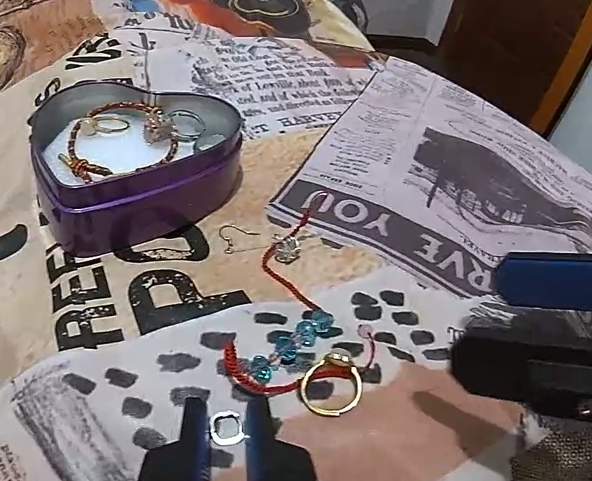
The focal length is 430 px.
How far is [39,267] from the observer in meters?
0.153

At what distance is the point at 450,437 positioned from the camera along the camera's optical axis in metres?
0.118

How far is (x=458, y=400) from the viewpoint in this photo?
0.429ft

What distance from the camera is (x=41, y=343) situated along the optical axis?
0.404ft

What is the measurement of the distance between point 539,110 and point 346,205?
117.8 centimetres

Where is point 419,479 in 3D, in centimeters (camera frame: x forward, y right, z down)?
(10.4, 3.7, 6.5)

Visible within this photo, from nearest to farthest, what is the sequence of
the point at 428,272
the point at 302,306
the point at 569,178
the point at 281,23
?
the point at 302,306 → the point at 428,272 → the point at 569,178 → the point at 281,23

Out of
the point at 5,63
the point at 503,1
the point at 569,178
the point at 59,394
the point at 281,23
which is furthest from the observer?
the point at 503,1

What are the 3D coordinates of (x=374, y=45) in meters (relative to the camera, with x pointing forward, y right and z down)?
(1.992, 0.419, -0.988)

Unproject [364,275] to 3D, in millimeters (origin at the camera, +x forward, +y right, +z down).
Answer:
(177, 29, 14)

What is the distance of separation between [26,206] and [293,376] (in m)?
0.149

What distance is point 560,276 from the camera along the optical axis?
120 mm

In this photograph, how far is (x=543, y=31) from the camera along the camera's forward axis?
1500 millimetres

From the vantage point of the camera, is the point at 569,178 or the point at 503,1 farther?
the point at 503,1

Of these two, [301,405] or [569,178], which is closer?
[301,405]

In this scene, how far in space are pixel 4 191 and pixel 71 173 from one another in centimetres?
5.2

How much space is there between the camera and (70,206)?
14.4 cm

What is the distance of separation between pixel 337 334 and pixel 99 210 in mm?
98

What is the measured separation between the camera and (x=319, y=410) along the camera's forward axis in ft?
0.402

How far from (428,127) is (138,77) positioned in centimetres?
19.6

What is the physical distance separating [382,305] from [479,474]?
0.078 metres

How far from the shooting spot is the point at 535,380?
3.33 inches

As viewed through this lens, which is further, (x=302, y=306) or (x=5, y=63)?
(x=5, y=63)
